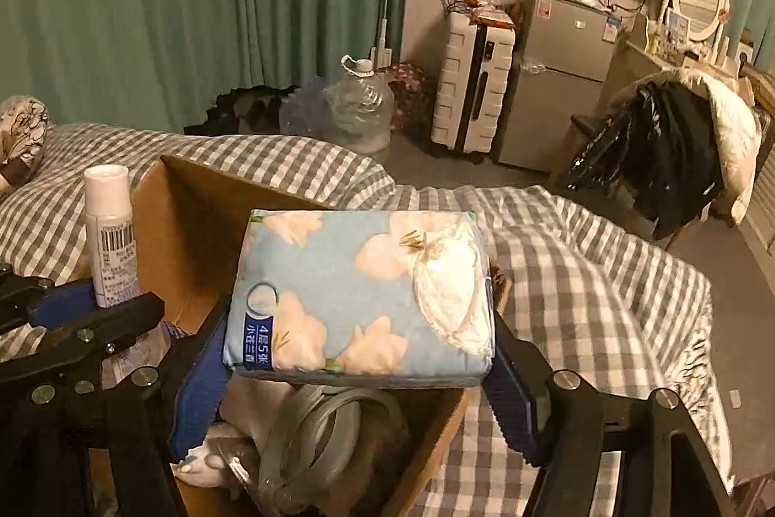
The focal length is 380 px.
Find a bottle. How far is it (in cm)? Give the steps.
Pixel: (361, 99)
Edge pixels: (326, 101), (393, 109)
Span in the image = sqrt((393 - 326)^2 + (109 - 101)^2) = 67 px
Physical span: about 26.4 cm
Depth = focal length * physical span / span in the image = 380 * 26.4 / 67 = 149.7 cm
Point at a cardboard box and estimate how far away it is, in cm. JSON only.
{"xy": [190, 209], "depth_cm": 25.9}
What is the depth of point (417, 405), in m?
0.174
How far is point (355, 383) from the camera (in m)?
0.092
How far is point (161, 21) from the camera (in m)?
1.277
